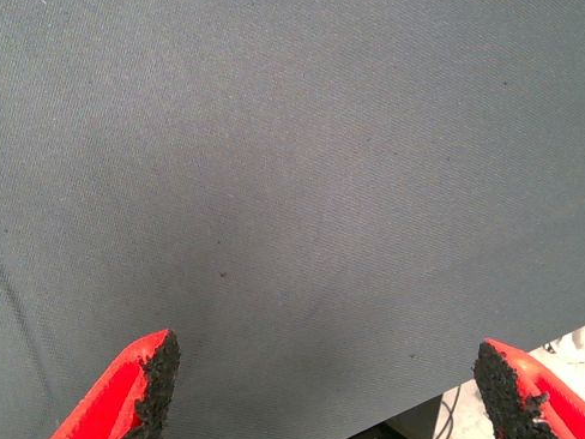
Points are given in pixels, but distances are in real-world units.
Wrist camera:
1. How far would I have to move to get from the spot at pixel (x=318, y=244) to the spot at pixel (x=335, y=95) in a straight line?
0.057 meters.
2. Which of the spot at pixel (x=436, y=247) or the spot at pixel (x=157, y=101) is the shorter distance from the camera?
The spot at pixel (x=157, y=101).
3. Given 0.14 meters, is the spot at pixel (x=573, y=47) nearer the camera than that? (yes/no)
No.
